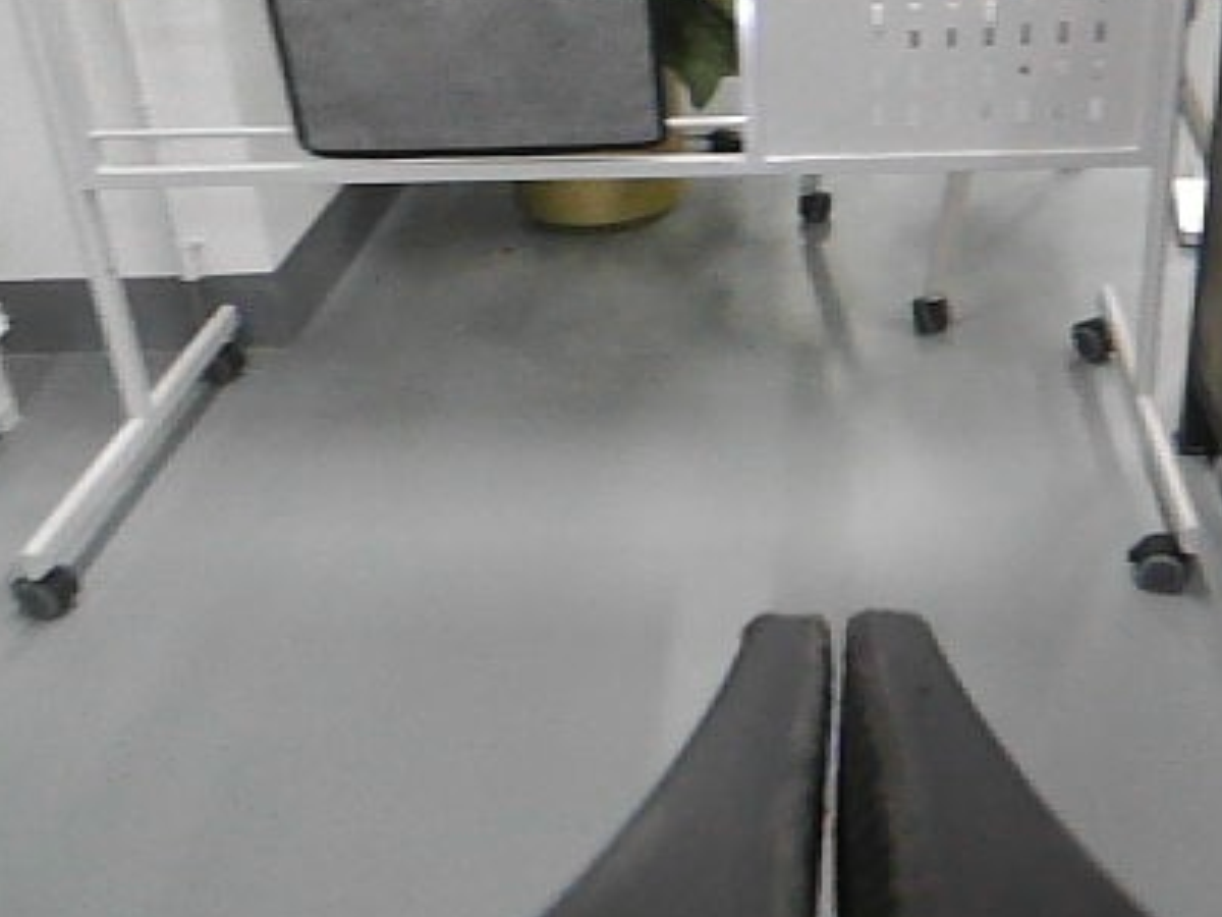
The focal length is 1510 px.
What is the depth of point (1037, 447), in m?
1.94
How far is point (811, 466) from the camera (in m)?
1.91
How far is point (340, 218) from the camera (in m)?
2.48
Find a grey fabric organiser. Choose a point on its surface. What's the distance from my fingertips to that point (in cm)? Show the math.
Where the fingertips would meet: at (838, 724), depth ≈ 12.0 cm
Grey fabric organiser: at (462, 13), depth ≈ 161.4 cm
Ahead = object depth - fingertip depth = 161.4 - 12.0 = 149.4 cm
Right of the fingertips ≈ -39.9 cm
Down from the fingertips ≈ -38.7 cm
Total distance = sqrt(ahead^2 + right^2 + down^2) = sqrt(149.4^2 + (-39.9)^2 + (-38.7)^2) = 159.4 cm
